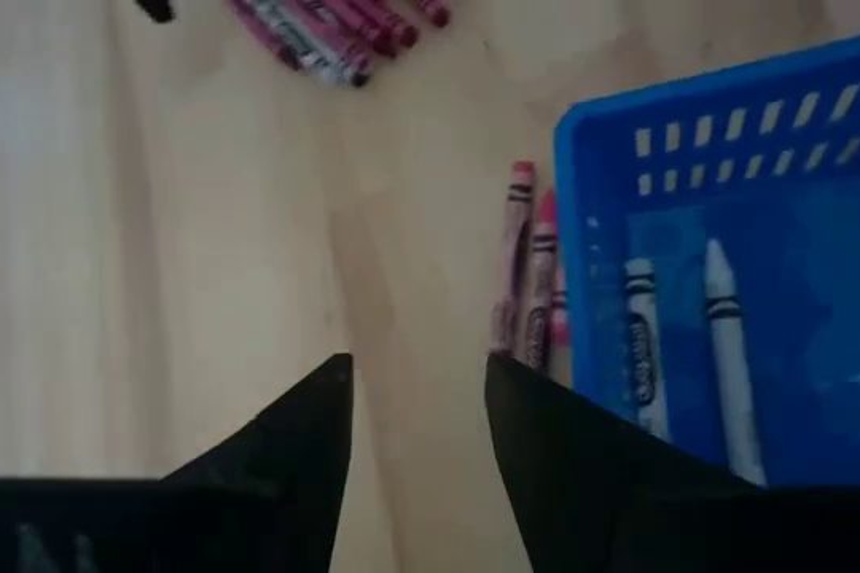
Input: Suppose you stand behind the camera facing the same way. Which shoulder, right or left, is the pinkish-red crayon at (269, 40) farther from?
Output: right
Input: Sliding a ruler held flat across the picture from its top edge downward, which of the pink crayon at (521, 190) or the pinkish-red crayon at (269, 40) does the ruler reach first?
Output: the pinkish-red crayon
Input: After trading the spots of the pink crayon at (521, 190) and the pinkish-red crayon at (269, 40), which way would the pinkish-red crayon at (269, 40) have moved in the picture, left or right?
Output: right
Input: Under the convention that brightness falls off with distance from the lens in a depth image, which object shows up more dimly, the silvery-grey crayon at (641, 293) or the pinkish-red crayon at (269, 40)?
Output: the pinkish-red crayon
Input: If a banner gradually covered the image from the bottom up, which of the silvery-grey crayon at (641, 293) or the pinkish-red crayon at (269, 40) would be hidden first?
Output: the silvery-grey crayon
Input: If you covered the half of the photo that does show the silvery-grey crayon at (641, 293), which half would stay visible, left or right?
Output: left
